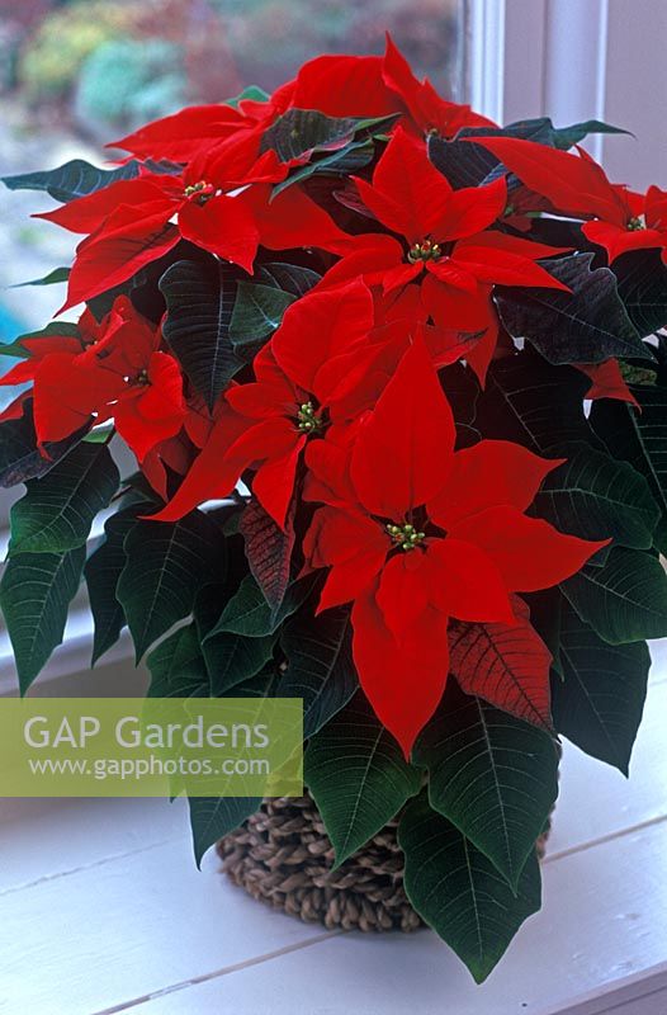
* **the red flower at (426, 542) vs point (479, 91) farther:** point (479, 91)
* **depth to the woven basket (cm):** 104.5
* **the green leaf at (488, 778) distance from viewpoint (cm):** 92.5
